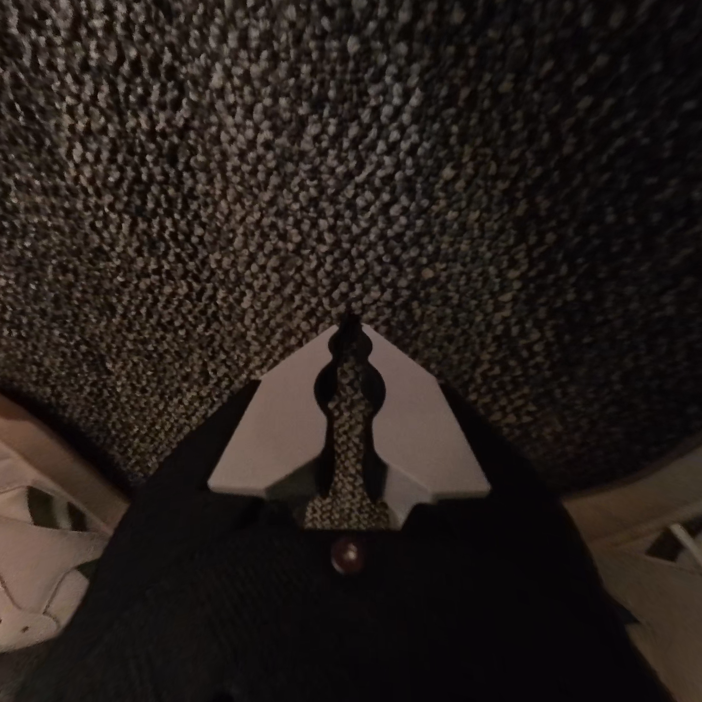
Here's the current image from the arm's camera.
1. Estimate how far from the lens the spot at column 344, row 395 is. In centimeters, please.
about 17.8 centimeters
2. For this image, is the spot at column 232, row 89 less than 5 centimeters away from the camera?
no
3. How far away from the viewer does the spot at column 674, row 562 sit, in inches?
about 5.2 inches
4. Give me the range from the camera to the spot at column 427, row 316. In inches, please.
about 5.6 inches
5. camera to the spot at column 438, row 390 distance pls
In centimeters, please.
about 9.1 centimeters
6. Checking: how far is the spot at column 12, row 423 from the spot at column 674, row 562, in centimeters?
about 39.0 centimeters
